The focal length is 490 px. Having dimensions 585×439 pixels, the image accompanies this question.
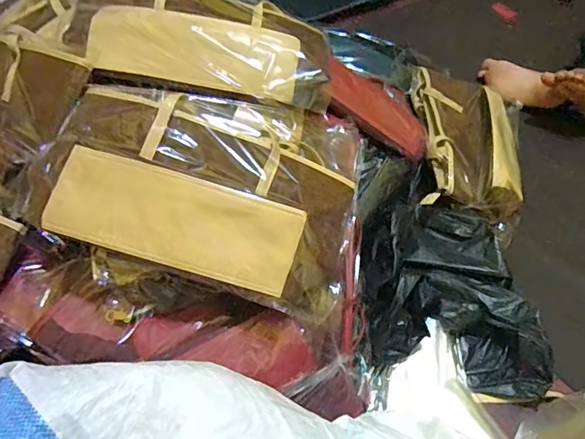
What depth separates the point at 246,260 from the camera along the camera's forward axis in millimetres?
588

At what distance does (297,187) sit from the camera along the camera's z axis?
25.17 inches

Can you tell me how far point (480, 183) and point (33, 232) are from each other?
735 millimetres

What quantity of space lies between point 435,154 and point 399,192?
9.5 cm

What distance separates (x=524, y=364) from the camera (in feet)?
2.264

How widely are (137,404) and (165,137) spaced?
322mm

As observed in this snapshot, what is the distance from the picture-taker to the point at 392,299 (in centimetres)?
71.0

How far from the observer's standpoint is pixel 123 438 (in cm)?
45.5

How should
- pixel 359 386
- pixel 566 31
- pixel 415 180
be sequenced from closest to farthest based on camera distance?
pixel 359 386, pixel 415 180, pixel 566 31

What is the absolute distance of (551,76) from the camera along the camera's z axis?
990 mm

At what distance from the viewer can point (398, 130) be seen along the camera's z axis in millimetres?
905

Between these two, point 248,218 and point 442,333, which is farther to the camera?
point 442,333

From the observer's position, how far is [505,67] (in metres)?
1.146

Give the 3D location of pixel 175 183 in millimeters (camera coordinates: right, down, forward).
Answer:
(-136, -41, 579)

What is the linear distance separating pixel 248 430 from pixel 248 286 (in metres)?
0.170

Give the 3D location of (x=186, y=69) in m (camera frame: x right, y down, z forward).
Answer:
(-0.155, -0.220, 0.730)

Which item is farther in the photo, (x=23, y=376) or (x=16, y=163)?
(x=16, y=163)

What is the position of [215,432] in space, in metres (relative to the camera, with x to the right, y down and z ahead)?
(-0.070, 0.196, 0.454)

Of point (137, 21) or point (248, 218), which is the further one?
point (137, 21)

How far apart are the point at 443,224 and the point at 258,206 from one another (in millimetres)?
377

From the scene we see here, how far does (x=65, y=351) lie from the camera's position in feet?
2.102

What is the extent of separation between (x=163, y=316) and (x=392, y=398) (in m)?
0.338

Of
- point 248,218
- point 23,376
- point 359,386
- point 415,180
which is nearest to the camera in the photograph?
point 23,376
